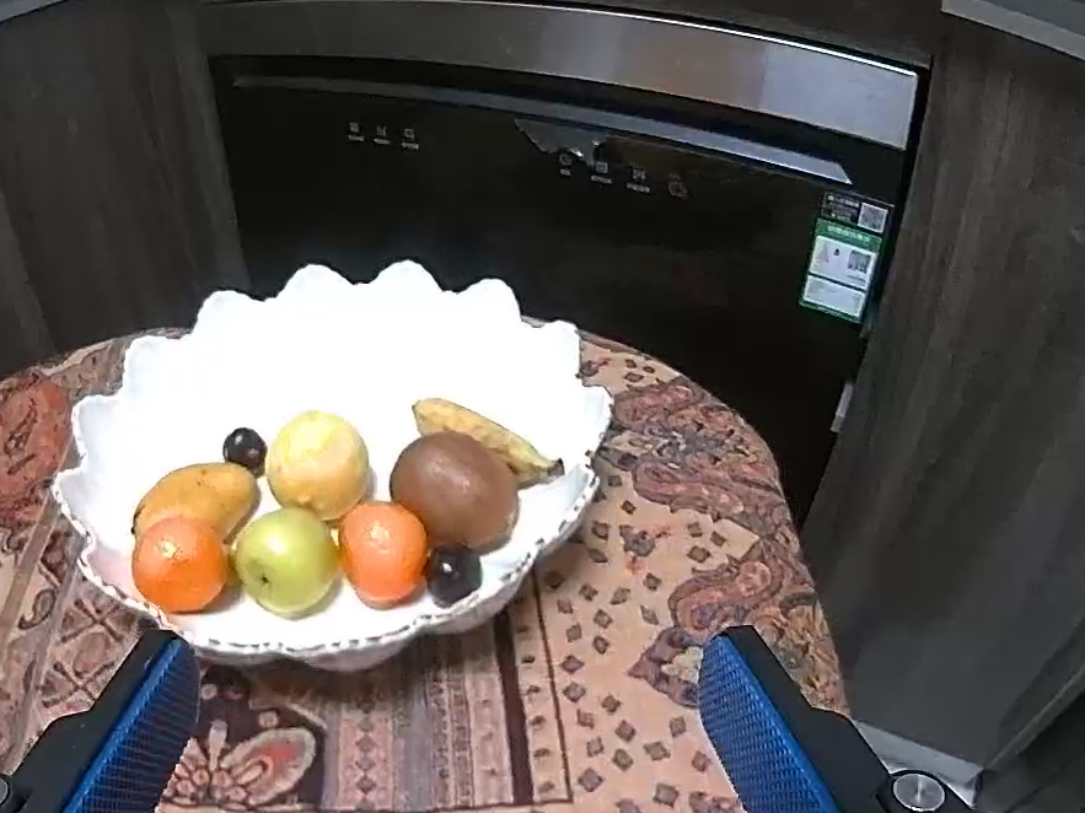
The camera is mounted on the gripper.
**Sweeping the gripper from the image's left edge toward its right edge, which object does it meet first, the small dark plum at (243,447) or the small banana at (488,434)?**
the small dark plum

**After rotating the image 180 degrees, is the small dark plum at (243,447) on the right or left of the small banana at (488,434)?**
right

